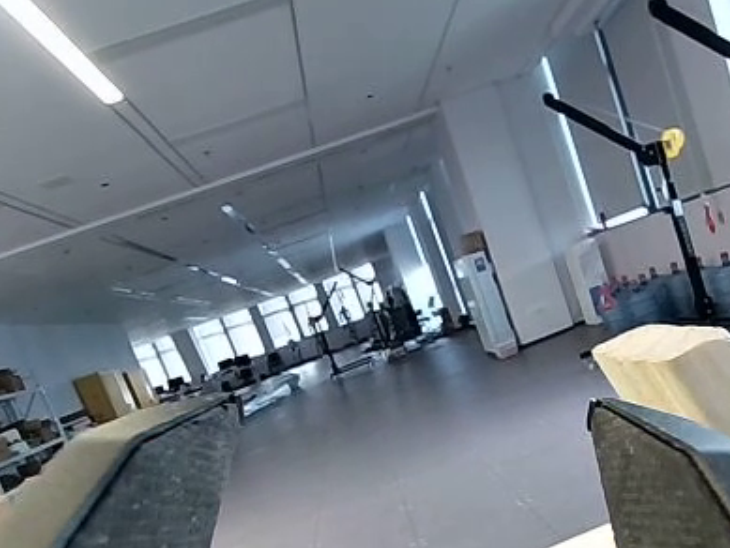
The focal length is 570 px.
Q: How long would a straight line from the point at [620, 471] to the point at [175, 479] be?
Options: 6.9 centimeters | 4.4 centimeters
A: 6.9 centimeters
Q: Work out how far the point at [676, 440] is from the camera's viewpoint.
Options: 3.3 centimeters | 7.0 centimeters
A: 7.0 centimeters
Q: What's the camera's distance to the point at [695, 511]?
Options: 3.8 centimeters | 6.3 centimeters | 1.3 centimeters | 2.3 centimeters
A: 6.3 centimeters
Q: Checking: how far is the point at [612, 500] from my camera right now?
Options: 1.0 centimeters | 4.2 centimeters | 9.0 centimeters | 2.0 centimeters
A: 9.0 centimeters
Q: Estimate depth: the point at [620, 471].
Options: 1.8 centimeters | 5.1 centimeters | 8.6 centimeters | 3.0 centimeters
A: 8.6 centimeters
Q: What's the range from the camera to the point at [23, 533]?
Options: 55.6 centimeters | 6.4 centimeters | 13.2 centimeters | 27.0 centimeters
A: 6.4 centimeters
